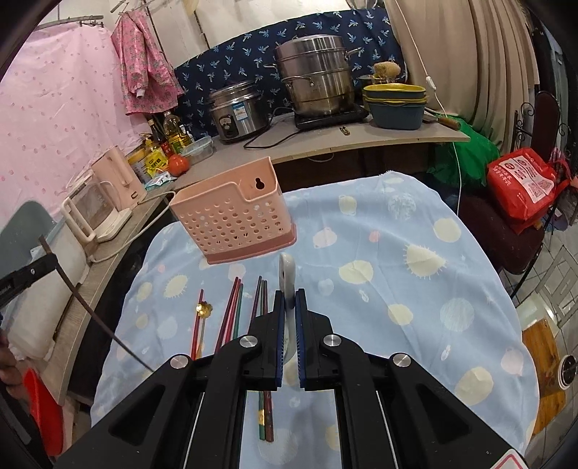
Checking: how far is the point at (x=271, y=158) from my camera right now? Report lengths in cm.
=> approximately 65.5 centimeters
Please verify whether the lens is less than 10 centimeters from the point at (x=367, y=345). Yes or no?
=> no
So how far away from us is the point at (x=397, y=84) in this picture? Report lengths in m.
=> approximately 0.625 meters
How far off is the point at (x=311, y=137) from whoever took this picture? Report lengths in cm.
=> approximately 70.8 centimeters
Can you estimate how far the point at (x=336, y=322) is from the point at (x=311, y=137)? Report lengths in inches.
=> approximately 25.1 inches
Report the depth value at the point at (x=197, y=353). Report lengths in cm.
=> approximately 28.6 centimeters
